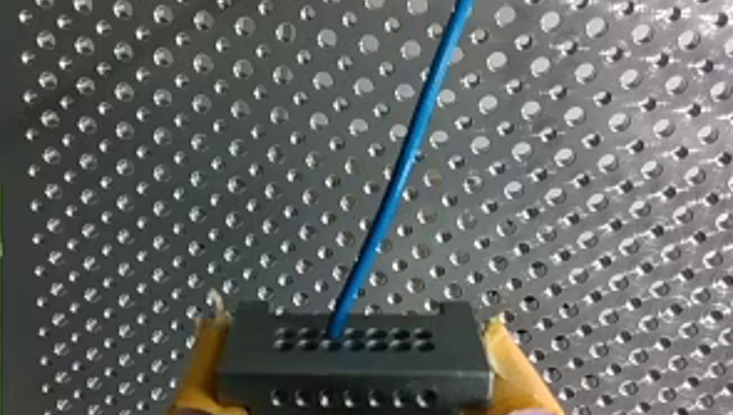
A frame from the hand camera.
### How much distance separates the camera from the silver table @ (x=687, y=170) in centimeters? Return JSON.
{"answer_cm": 35.9}

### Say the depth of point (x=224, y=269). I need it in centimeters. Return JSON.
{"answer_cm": 40.6}

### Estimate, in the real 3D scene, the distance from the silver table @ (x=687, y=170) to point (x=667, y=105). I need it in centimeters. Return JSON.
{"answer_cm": 3.3}

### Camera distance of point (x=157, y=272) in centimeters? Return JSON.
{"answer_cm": 41.4}

